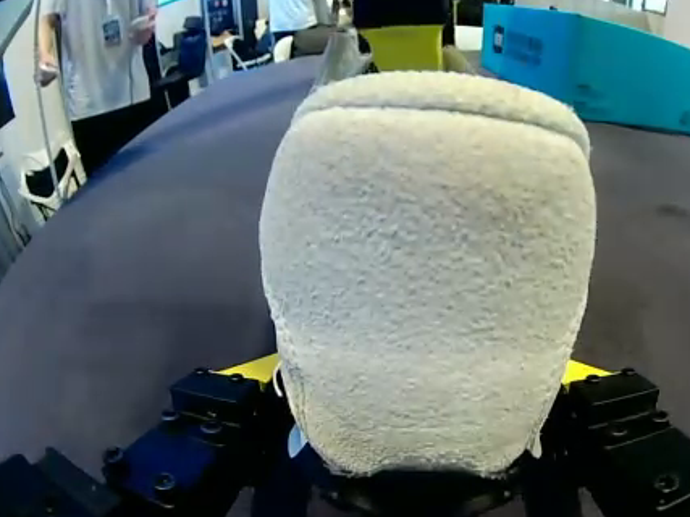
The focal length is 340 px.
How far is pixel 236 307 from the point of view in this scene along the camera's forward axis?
173mm

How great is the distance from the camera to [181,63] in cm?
238.8

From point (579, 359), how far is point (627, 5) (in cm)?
743.6

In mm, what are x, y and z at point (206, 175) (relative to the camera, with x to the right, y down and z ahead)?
(-138, -76, 304)

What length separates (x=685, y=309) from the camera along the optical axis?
0.378 feet

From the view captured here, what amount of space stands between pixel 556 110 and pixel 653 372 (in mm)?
139

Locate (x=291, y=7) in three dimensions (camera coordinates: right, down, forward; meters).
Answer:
(-0.561, -2.030, 2.239)

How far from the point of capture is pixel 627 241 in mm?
163

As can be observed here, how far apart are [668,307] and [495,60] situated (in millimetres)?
565

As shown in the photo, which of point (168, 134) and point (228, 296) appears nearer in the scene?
point (228, 296)

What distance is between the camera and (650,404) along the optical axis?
51 millimetres

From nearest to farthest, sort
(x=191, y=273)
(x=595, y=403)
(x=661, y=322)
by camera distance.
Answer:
(x=595, y=403) < (x=661, y=322) < (x=191, y=273)

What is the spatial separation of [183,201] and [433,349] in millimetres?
273

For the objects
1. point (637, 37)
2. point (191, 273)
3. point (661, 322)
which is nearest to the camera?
point (661, 322)

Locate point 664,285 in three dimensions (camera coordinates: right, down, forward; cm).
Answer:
(18.1, 2.1, 13.1)

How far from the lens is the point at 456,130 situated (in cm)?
5.1

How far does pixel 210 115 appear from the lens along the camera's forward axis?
0.477 meters

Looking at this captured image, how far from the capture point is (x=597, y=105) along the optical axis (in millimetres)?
303

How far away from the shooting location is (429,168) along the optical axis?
0.052 m

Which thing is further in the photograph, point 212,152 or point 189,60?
point 189,60

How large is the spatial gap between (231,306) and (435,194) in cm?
14.8

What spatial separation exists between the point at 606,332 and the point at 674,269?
8.5cm

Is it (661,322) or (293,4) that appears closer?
(661,322)
